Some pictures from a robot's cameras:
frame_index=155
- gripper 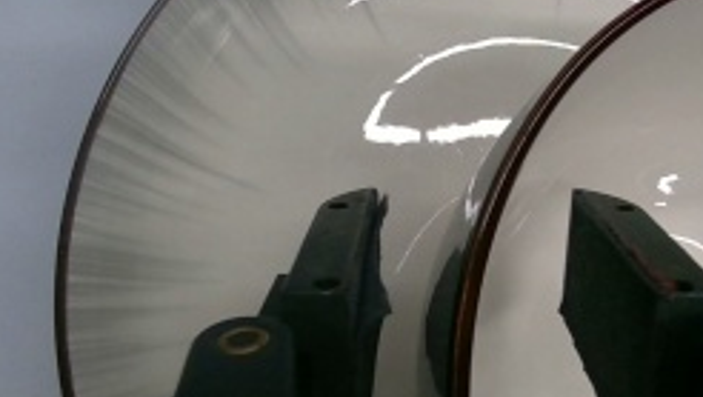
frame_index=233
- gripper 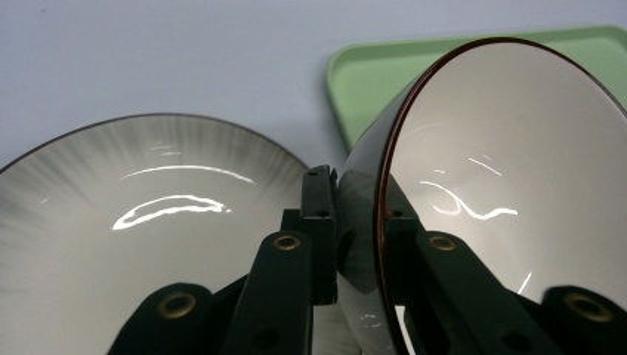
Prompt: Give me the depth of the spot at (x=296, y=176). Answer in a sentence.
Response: The range from the camera to the spot at (x=296, y=176) is 235 millimeters.

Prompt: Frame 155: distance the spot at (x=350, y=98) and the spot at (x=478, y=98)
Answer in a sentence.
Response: The Euclidean distance from the spot at (x=350, y=98) to the spot at (x=478, y=98) measures 43 millimeters.

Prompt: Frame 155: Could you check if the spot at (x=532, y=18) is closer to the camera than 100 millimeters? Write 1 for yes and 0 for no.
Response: 0

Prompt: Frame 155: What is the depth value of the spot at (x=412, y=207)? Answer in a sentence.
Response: Looking through the camera, the spot at (x=412, y=207) is about 200 millimeters away.

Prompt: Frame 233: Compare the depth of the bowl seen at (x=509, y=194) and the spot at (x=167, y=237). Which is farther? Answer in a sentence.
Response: Between the bowl seen at (x=509, y=194) and the spot at (x=167, y=237), the more distant from the lens is the spot at (x=167, y=237).

